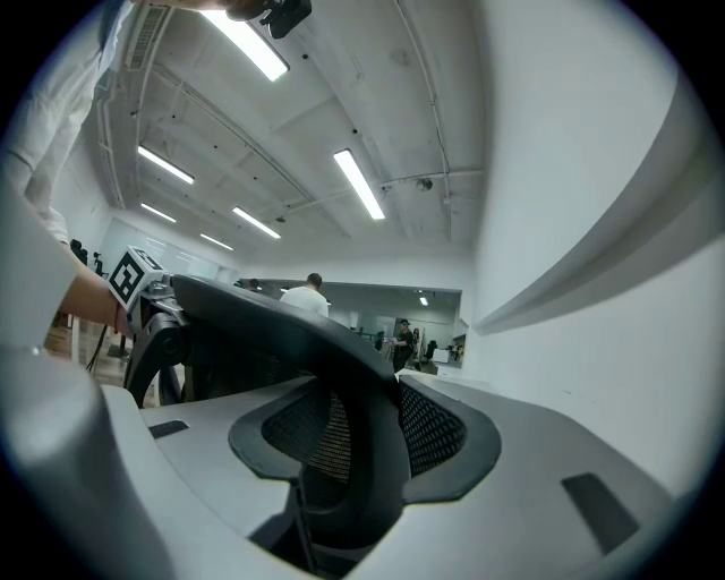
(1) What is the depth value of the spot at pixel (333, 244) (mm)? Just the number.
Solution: 4524
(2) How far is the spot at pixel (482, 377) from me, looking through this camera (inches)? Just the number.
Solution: 71.3
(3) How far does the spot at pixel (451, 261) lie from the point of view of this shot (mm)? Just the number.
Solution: 3052
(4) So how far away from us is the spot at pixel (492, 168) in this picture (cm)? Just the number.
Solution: 119.8
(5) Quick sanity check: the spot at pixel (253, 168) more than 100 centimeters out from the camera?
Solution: yep
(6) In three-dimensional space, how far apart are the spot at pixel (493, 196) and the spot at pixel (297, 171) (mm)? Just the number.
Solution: 2931
